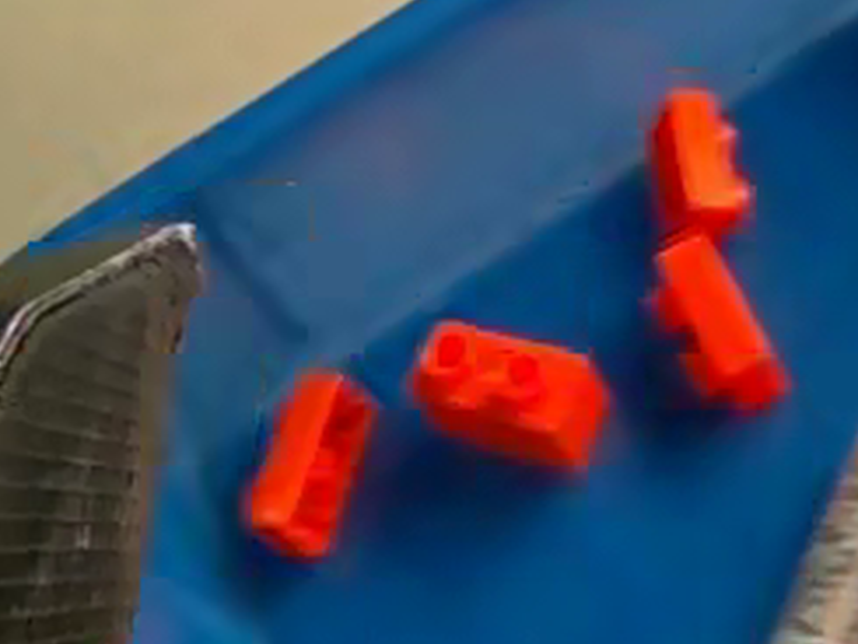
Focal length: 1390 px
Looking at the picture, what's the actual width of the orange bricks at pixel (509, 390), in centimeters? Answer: 2.2cm wide.
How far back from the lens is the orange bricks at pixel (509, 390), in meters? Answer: About 0.237m from the camera.
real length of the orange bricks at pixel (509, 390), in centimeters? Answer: 3.4cm or so.
